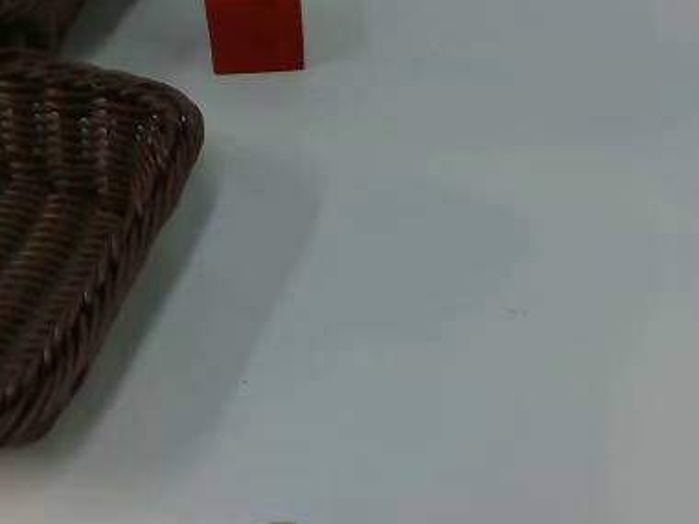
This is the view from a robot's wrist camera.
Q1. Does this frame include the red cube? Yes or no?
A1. yes

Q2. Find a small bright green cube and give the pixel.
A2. no small bright green cube visible

